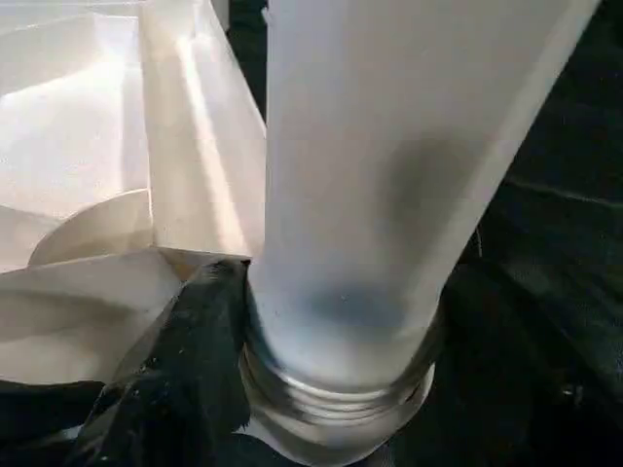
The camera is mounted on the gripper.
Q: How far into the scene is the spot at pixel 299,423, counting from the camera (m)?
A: 0.088 metres
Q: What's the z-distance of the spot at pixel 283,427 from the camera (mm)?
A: 88 millimetres
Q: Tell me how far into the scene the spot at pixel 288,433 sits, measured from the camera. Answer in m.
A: 0.088 metres
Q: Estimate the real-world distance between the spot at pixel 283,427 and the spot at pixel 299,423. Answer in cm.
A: 0.4 centimetres
